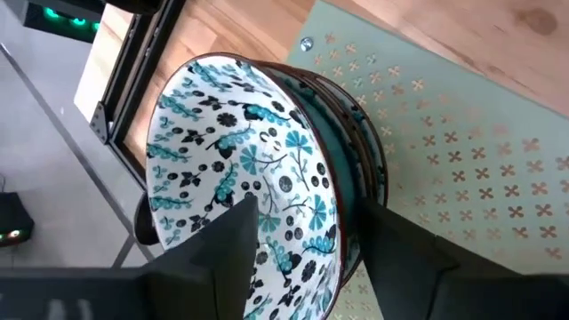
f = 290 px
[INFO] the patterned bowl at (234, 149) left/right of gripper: Left
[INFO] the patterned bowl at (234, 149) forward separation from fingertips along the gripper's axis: 0.064 m
